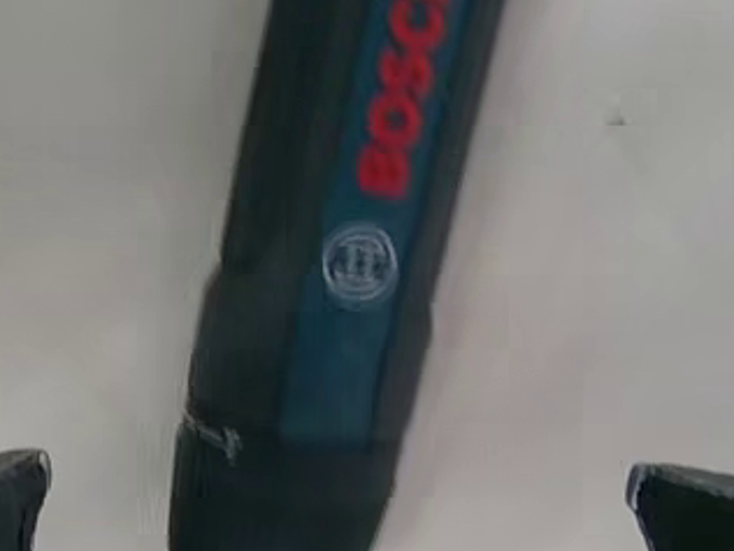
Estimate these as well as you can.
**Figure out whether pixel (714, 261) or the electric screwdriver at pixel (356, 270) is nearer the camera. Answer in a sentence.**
Between the electric screwdriver at pixel (356, 270) and pixel (714, 261), the one that comes first in depth is the electric screwdriver at pixel (356, 270).

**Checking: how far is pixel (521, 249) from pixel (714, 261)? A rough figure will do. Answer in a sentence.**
As the crow flies, pixel (521, 249) to pixel (714, 261) is 0.03 meters.

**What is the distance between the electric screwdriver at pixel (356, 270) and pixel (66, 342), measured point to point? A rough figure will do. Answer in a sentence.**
Taking depth into account, the electric screwdriver at pixel (356, 270) and pixel (66, 342) are 0.07 meters apart.

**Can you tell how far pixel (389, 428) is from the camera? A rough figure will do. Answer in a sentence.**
Measured from the camera, pixel (389, 428) is 0.14 meters away.

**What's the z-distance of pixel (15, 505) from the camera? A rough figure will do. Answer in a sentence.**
The camera sees pixel (15, 505) at a depth of 0.09 meters.

